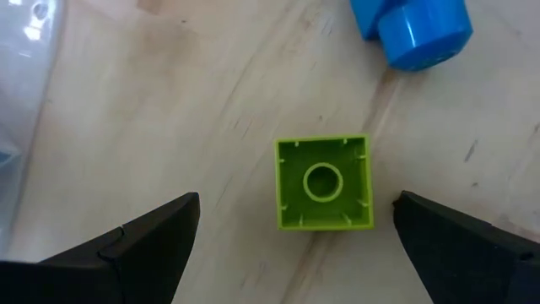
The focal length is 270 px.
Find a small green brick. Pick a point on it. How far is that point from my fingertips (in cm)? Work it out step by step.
Where the fingertips would meet: at (297, 202), depth ≈ 11.0 cm
Small green brick: at (323, 169), depth ≈ 9.4 cm
Forward = object depth - fingertip depth = 9.4 - 11.0 = -1.6 cm
Right of the fingertips ≈ 0.8 cm
Down from the fingertips ≈ -1.4 cm
Straight-line distance = √(forward² + right² + down²) = √((-1.6)² + 0.8² + (-1.4)²) = 2.3 cm
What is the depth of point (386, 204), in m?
0.110
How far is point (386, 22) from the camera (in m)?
0.092
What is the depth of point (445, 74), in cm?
10.8
